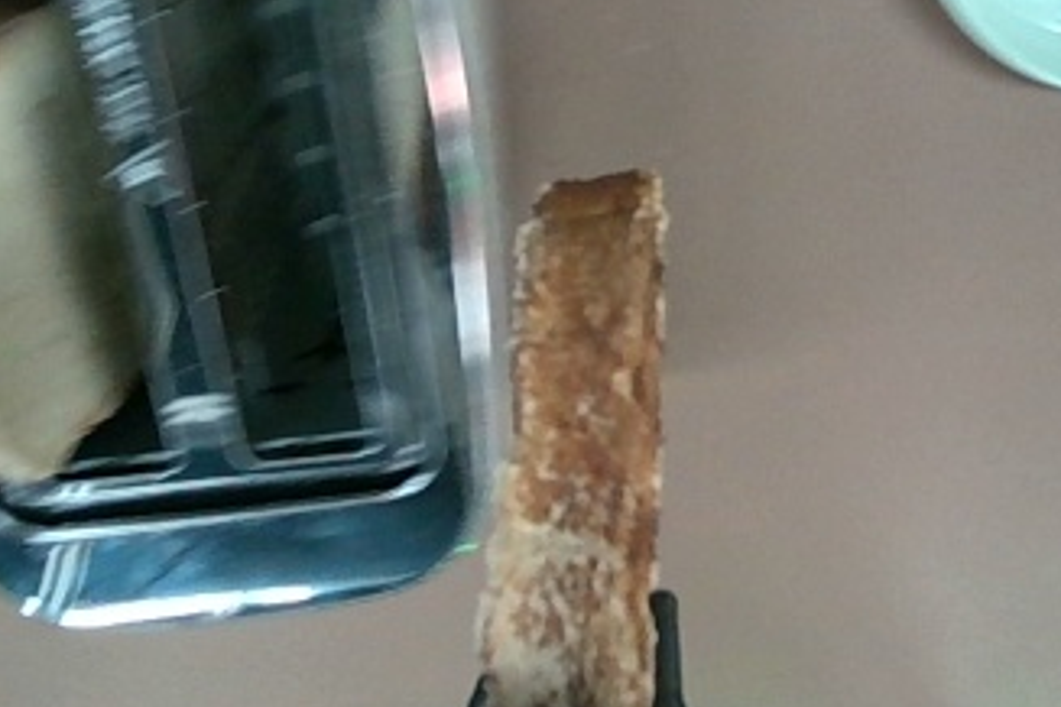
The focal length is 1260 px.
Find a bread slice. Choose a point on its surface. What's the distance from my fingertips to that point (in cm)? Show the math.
Where the fingertips would meet: at (593, 664), depth ≈ 16.4 cm
Bread slice: at (579, 501), depth ≈ 12.9 cm
Forward = object depth - fingertip depth = 12.9 - 16.4 = -3.5 cm
Right of the fingertips ≈ 0.1 cm
Down from the fingertips ≈ -3.0 cm
Straight-line distance = √(forward² + right² + down²) = √((-3.5)² + 0.1² + (-3.0)²) = 4.6 cm
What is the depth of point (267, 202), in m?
0.335
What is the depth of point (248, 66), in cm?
31.5
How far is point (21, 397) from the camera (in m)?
0.280
